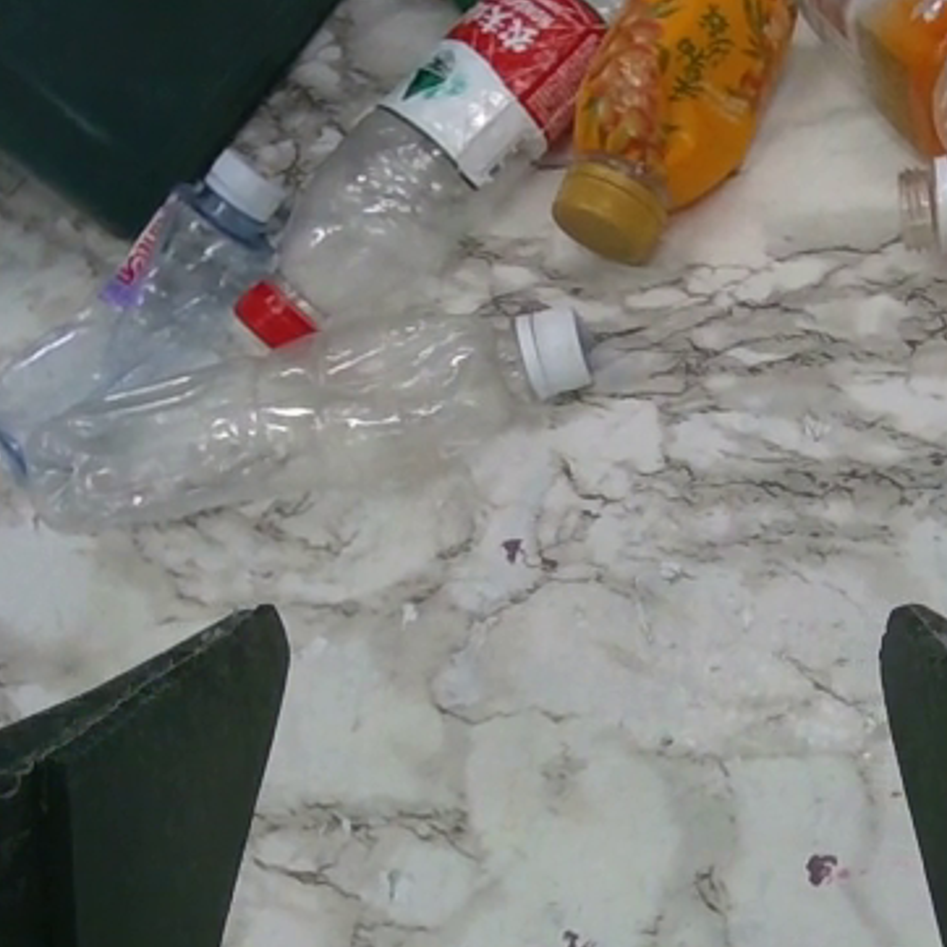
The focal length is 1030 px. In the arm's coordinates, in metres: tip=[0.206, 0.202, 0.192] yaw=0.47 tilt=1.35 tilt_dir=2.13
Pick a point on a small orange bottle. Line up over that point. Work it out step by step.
Small orange bottle: at (689, 64)
Where the gripper would land: (833, 820)
Gap right in the image ≈ -0.011 m
Gap up in the image ≈ 0.251 m
Image right, in the arm's axes = (cos(yaw), sin(yaw)) = (cos(0.47), sin(0.47)) = (0.892, 0.453)
Image up, in the arm's axes = (-sin(yaw), cos(yaw)) = (-0.453, 0.892)
Move = gap right · image right + gap up · image up = -0.011 · (0.892, 0.453) + 0.251 · (-0.453, 0.892) = (-0.124, 0.219) m
New position = tip + move = (0.206, 0.202) + (-0.124, 0.219) = (0.082, 0.421) m
Distance to move = √((-0.124)² + 0.219²) = 0.252 m
Already lined up (within 0.02 m)? 0.252 ≥ 0.02, so no
